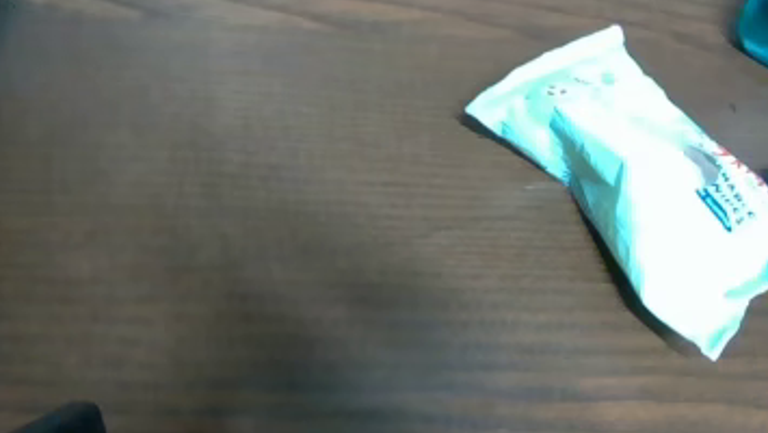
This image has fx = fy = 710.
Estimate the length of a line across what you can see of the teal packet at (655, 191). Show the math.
True span ≈ 11.6 cm
Opposite edges: (533, 62), (753, 295)
Span in the image = √((753 − 533)² + (295 − 62)²) = 320 px
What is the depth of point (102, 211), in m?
0.224
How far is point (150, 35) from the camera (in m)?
0.271
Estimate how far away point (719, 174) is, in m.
0.239
